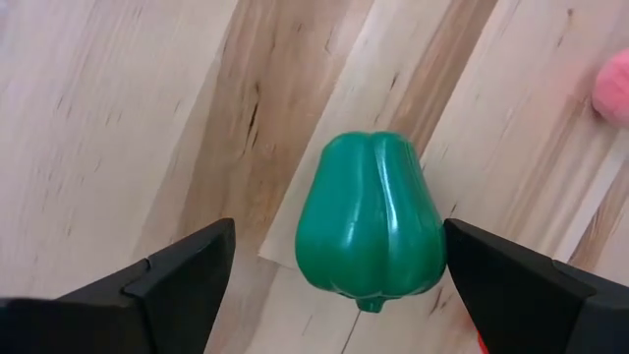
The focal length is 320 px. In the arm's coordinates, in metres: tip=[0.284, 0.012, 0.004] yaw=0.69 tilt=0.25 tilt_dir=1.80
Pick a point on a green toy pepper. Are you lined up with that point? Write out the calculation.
Green toy pepper: pixel (368, 222)
Going straight down, the gripper lands at: (346, 235)
Gap right in the picture ≈ 0.004 m
Gap up in the picture ≈ 0.010 m
Picture right, in the arm's axes = (cos(yaw), sin(yaw)) = (cos(0.69), sin(0.69)) = (0.771, 0.637)
Picture up, in the arm's axes = (-sin(yaw), cos(yaw)) = (-0.637, 0.771)
Move = gap right × picture right + gap up × picture up = 0.004 × (0.771, 0.637) + 0.010 × (-0.637, 0.771) = (-0.003, 0.010) m
Target = tip + move = (0.284, 0.012) + (-0.003, 0.010) = (0.281, 0.022) m
Distance to move = √((-0.003)² + 0.010²) = 0.010 m
Lined up (within 0.02 m)? 0.010 < 0.02, so yes
